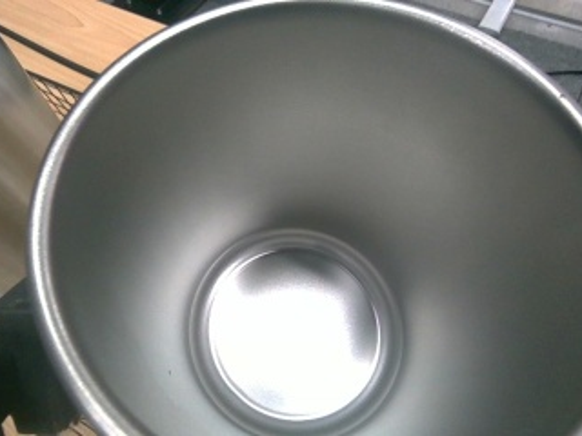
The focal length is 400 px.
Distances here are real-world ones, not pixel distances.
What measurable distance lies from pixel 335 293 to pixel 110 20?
1.281ft

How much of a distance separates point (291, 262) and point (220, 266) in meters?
0.025

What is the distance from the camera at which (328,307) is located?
0.134 meters

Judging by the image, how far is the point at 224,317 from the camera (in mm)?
130

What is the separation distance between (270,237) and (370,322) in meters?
0.045

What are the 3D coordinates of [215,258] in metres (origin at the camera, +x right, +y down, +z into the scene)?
(-0.025, 0.014, 0.130)

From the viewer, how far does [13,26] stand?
0.385 meters

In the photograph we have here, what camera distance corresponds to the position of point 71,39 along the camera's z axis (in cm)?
37.5

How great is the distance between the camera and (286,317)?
0.132 metres

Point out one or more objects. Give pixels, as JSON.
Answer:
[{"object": "empty cup", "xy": [297, 327]}]

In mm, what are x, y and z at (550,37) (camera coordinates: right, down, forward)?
(873, -612, 1367)

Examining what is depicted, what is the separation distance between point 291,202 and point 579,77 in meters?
1.525

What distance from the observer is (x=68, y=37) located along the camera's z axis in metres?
0.377

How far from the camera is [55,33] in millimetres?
380

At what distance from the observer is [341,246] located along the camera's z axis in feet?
0.460
